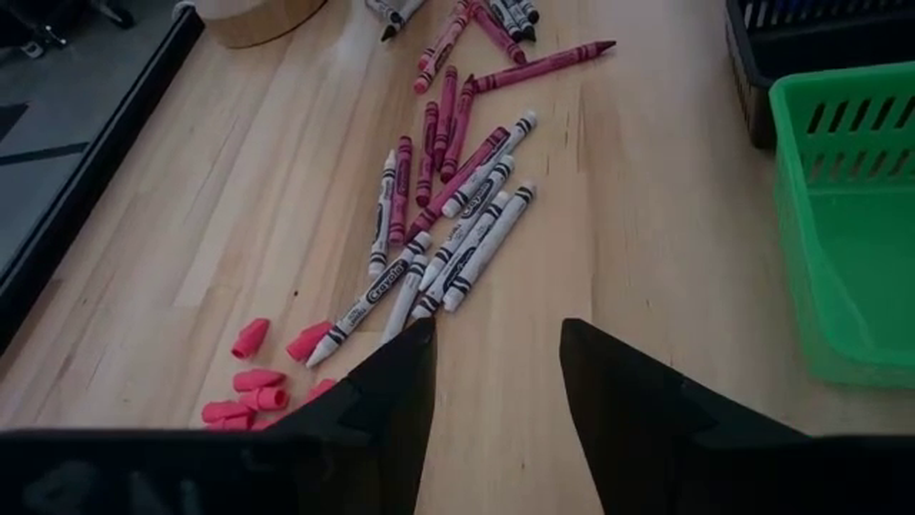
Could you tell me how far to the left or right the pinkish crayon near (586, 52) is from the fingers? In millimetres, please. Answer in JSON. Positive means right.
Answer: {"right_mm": 69}
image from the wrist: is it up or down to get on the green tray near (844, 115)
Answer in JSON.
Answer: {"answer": "up"}
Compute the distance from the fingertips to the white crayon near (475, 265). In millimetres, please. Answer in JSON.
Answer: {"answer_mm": 124}
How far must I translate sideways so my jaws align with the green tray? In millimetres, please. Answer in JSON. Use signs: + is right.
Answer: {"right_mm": 140}
